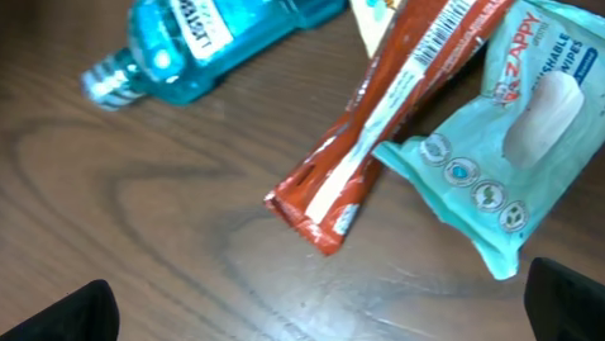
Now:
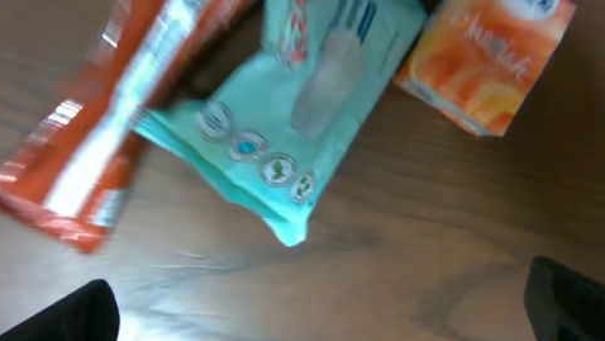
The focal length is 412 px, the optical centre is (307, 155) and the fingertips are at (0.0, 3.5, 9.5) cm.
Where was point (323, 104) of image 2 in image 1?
[536, 138]
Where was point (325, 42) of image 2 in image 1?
[538, 83]
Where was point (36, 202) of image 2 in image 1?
[300, 209]
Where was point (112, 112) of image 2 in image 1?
[359, 143]
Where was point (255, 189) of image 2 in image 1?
[465, 213]
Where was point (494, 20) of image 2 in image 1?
out of view
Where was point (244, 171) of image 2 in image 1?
[457, 195]
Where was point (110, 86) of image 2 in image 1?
[360, 125]
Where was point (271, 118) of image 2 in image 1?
[484, 148]
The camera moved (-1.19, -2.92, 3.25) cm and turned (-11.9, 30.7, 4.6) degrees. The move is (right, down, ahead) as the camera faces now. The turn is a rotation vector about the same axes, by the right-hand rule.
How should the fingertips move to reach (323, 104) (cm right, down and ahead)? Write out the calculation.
Same point in image 1: (536, 138)
Lens distortion: small
Without the rotation = (536, 138) rotated by (11.9, -30.7, -4.6) degrees = (293, 48)
Shift in y = 48 - 104 = -56 px
Pixels from centre = 48 - 155 = -107 px
Depth = (focal length × move down - pixels from centre × move ahead) / shift = (412 × (-2.92) - (-107) × 3.25) / (-56) = (-1203.04 - (-347.75)) / (-56) = -855.29 / (-56) = 15.3 cm
Right of the camera = (x - centre x) × depth / focal length = (323 - 307) × 15.3 / 412 = 0.6 cm
Down from the camera = (y - centre y) × depth / focal length = (104 - 155) × 15.3 / 412 = -1.9 cm
Offset = (right, down, depth) - fingertips = (0.6, -1.9, 15.3) - (0.0, 3.5, 9.5) = (0.6, -5.4, 5.8) cm
Is that point where the fingertips would close? no
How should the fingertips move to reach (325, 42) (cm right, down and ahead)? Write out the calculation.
Same point in image 1: (538, 83)
Lens distortion: small
Without the rotation = (538, 83) rotated by (11.9, -30.7, -4.6) degrees = (293, -5)
Shift in y = -5 - 42 = -47 px
Pixels from centre = -5 - 155 = -160 px
Depth = (focal length × move down - pixels from centre × move ahead) / shift = (412 × (-2.92) - (-160) × 3.25) / (-47) = (-1203.04 - (-520)) / (-47) = -683.04 / (-47) = 14.5 cm
Right of the camera = (x - centre x) × depth / focal length = (325 - 307) × 14.5 / 412 = 0.6 cm
Down from the camera = (y - centre y) × depth / focal length = (42 - 155) × 14.5 / 412 = -4.0 cm
Offset = (right, down, depth) - fingertips = (0.6, -4.0, 14.5) - (0.0, 3.5, 9.5) = (0.6, -7.5, 5.0) cm
Is that point where the fingertips would close? no
